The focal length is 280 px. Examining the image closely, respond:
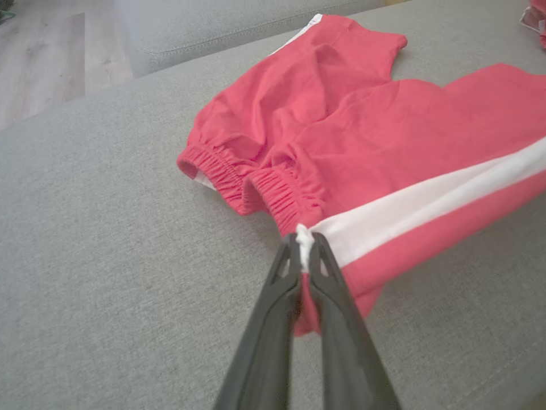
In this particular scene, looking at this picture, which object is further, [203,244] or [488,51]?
[488,51]

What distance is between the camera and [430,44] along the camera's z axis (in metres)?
0.326

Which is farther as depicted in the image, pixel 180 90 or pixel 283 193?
pixel 180 90

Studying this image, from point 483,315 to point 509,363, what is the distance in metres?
0.034

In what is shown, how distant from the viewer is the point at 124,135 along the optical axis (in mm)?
305

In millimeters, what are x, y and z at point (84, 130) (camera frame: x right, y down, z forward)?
(-209, -83, 330)

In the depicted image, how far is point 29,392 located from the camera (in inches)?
6.78

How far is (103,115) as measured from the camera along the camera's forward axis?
34.3 centimetres

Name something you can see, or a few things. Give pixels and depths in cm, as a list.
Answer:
- cushion [82, 257]: 22.1 cm
- shorts [338, 125]: 22.9 cm

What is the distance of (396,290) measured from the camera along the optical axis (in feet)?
0.572

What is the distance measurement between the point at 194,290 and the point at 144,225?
0.072 meters

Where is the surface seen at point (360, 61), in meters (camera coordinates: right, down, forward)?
(0.096, -0.158, 0.302)

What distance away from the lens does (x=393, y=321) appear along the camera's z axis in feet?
0.546

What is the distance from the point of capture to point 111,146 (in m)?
0.297

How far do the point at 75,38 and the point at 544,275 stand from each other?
2111 mm

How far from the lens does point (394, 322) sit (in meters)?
0.166

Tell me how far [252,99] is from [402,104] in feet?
0.447

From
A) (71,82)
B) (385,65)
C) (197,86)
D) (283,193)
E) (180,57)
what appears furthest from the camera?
(71,82)
